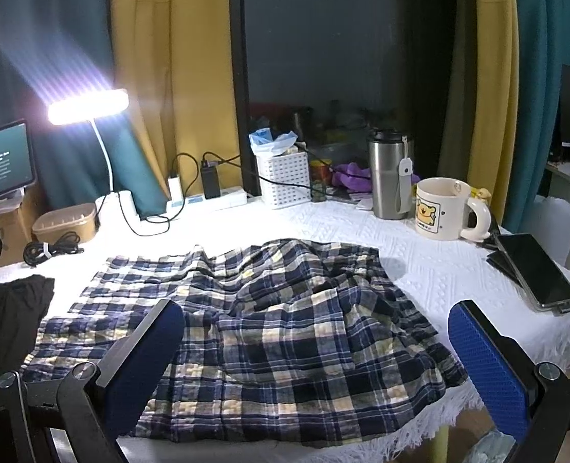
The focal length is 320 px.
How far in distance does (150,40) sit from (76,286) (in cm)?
49.0

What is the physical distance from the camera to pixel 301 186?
2.214 ft

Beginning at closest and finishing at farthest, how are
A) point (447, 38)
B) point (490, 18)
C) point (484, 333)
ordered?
point (484, 333) → point (490, 18) → point (447, 38)

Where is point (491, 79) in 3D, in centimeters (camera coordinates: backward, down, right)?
(-58.6, -36.7, 49.7)

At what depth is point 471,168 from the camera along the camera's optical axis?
74.1 cm

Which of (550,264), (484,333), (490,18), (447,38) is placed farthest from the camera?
(447,38)

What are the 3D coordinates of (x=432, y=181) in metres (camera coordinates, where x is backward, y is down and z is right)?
(-0.521, -0.088, 0.264)

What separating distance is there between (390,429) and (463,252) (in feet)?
1.066

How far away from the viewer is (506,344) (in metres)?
0.073

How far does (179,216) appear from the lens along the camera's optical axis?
2.268ft

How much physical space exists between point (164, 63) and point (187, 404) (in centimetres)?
63.7

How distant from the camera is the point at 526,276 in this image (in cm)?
33.2

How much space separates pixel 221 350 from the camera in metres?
0.284

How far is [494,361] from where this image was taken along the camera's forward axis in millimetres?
71

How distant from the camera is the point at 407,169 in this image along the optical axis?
0.508m

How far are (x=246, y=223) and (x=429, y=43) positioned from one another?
2.339 ft

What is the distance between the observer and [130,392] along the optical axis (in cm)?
7.4

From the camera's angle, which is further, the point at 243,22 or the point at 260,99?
the point at 260,99

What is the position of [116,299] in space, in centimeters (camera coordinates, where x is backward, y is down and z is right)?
(-42.2, 10.4, -25.5)

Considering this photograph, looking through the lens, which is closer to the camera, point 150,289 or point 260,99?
point 150,289

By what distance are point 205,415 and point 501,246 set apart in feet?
1.470

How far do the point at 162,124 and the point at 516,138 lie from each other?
92.7 centimetres
